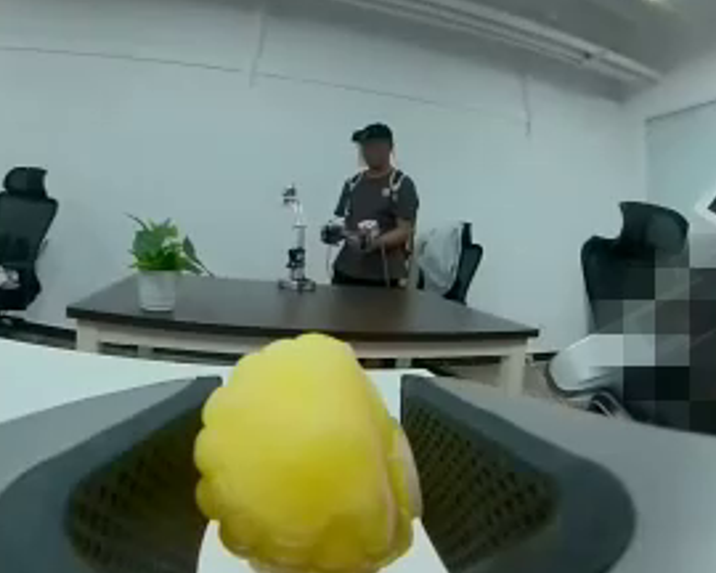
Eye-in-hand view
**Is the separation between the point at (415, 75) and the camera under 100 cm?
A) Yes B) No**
B

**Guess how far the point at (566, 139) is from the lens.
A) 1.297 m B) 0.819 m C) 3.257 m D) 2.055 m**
C

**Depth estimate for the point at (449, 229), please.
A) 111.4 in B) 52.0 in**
A

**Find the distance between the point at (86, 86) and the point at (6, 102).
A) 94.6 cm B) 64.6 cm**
B

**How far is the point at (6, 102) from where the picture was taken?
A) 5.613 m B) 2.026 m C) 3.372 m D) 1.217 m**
B

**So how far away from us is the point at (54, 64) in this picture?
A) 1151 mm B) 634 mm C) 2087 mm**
C

